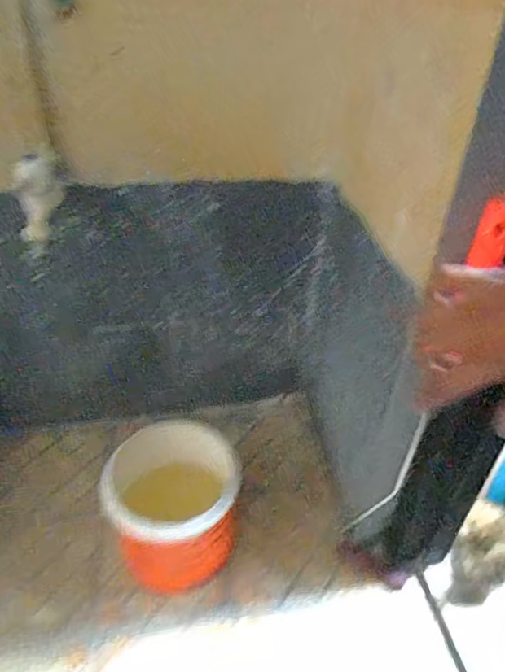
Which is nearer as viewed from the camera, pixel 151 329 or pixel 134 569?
pixel 134 569

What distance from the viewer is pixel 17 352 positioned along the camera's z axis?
2.919 ft

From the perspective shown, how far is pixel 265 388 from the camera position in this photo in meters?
1.066

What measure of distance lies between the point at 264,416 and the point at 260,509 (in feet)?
0.849

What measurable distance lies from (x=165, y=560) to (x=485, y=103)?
760 millimetres

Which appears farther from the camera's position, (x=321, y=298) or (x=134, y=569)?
(x=321, y=298)

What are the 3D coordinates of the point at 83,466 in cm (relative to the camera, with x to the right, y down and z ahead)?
(-31.7, 24.6, 91.9)

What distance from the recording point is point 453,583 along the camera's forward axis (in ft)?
2.448

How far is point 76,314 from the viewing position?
0.880m

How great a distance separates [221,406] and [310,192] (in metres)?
0.498

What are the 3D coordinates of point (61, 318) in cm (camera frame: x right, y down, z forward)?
(-34.2, -3.1, 87.6)

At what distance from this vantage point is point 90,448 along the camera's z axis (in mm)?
955

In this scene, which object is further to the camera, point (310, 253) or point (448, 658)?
point (310, 253)

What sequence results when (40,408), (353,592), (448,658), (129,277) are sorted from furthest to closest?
1. (40,408)
2. (129,277)
3. (353,592)
4. (448,658)

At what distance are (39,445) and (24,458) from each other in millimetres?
36

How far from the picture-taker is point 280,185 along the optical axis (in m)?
0.781

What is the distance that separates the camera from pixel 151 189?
29.77 inches

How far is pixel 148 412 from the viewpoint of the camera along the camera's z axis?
1.032 meters

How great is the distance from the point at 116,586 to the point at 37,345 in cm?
43.6

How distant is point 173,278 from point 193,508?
0.399 m

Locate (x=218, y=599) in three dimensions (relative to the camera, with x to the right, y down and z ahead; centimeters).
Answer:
(-5.3, 41.1, 76.4)

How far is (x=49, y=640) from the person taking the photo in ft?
2.300

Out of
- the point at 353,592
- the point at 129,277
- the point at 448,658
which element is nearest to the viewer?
the point at 448,658
